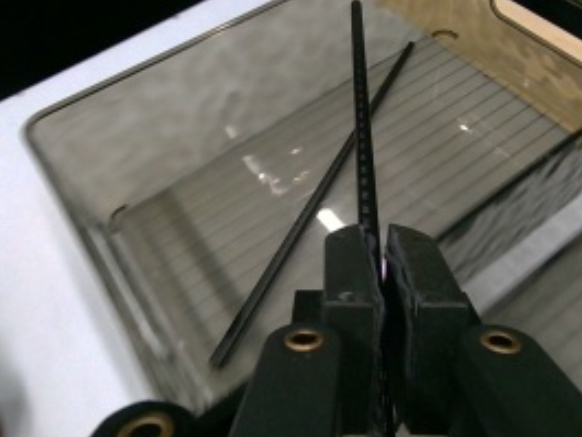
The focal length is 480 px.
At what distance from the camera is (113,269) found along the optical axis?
0.177 meters

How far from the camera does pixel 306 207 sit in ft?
0.860

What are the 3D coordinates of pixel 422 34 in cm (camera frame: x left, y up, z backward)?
(-9.0, 12.6, -32.1)

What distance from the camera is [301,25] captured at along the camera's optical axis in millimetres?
264

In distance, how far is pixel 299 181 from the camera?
0.273m

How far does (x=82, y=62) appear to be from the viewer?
14.47 inches

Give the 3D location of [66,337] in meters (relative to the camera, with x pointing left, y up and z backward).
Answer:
(0.111, -0.059, -0.245)

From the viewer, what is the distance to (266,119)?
0.295 meters

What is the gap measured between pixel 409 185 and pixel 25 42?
0.309 meters

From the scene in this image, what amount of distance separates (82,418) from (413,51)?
0.285 metres

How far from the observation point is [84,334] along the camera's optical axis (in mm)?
244

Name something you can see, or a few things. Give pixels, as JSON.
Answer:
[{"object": "thin black chopstick", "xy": [363, 119]}]

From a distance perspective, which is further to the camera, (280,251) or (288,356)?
(280,251)

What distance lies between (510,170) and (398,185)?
62 millimetres

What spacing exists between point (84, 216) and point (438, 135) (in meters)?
0.192

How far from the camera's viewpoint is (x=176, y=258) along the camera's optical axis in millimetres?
260

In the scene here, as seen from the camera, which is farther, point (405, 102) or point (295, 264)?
point (405, 102)

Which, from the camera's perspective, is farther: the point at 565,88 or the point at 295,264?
the point at 565,88
